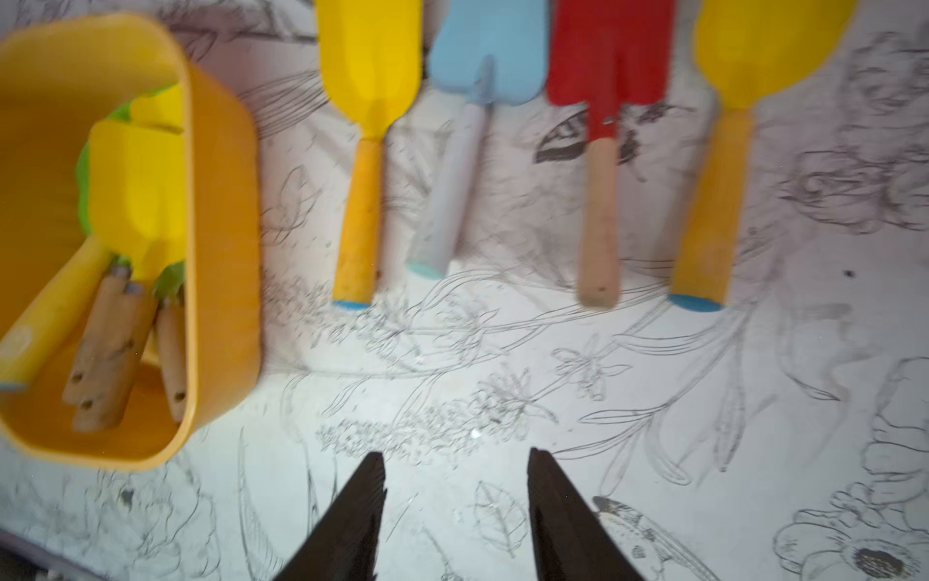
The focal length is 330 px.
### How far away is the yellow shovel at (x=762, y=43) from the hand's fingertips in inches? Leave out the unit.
10.0

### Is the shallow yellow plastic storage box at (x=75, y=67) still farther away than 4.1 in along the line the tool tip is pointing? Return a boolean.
True

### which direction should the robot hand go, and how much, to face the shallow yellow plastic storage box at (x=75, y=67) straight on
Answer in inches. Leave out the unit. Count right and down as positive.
-10.1, -4.4

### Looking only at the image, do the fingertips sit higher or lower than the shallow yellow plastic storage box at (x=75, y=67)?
Lower

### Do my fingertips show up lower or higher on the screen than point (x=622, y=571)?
Higher

